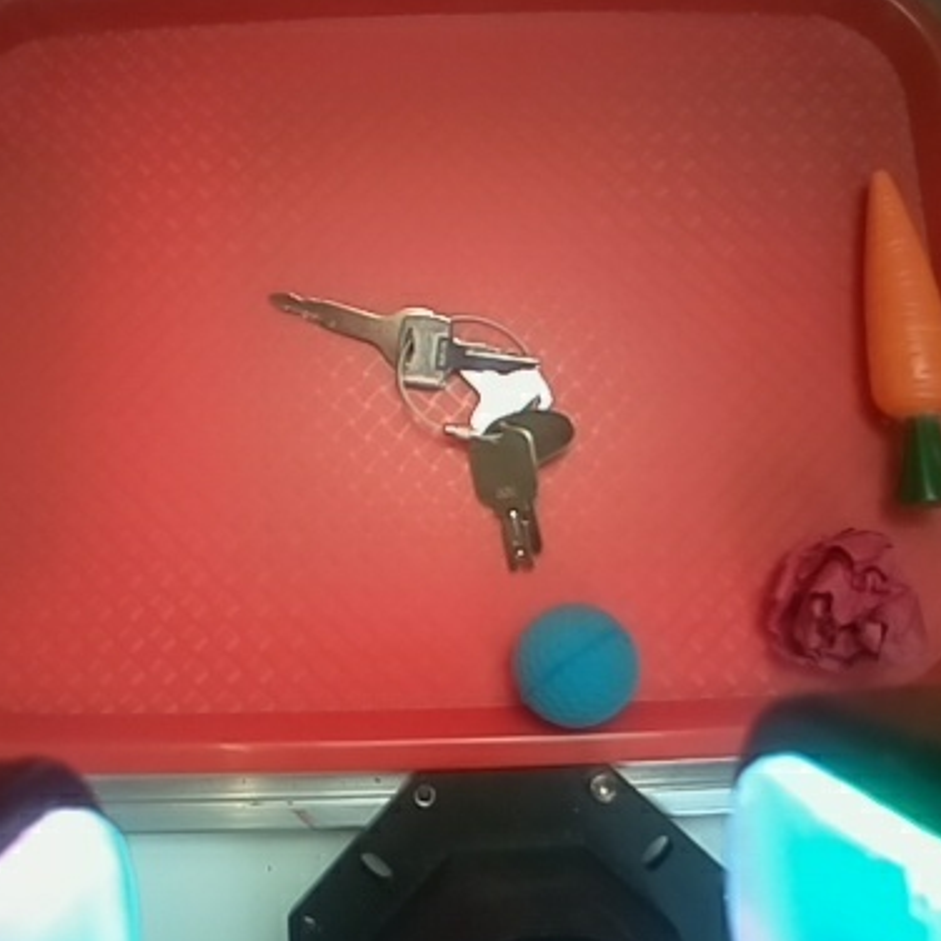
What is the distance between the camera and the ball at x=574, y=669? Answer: Around 26.4 cm
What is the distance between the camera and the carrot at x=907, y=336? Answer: Around 28.2 cm
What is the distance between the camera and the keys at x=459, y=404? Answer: Around 30.0 cm
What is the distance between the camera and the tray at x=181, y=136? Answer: Around 31.2 cm
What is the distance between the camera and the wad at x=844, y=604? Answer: Around 25.4 cm
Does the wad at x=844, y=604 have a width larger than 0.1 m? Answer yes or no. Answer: No
